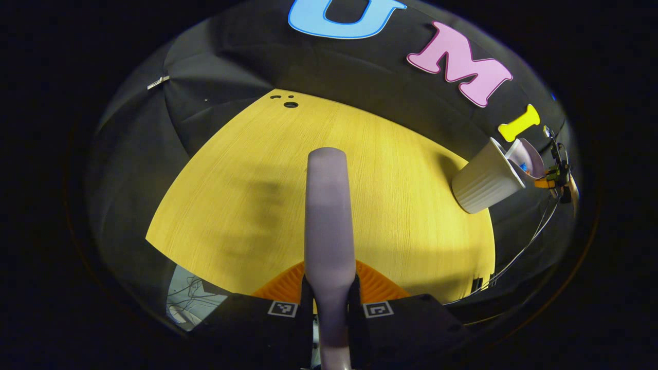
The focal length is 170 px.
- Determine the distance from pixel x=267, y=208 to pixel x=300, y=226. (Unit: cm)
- 8 centimeters
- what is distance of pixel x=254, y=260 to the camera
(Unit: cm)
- 24 centimeters
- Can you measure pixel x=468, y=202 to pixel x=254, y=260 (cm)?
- 63 centimeters
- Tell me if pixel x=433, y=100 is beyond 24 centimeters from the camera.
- Yes
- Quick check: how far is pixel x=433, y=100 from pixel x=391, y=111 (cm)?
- 18 centimeters
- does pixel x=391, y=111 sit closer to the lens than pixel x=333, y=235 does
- No
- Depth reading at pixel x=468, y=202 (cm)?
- 41 centimeters
